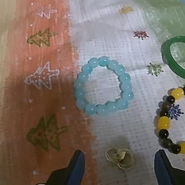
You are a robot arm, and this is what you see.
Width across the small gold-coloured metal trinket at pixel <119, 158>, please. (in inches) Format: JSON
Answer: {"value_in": 0.7}
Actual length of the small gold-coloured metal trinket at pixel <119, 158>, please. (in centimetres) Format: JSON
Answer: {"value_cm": 2.5}
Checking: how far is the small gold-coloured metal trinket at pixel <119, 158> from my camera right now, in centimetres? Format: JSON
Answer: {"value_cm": 16.2}
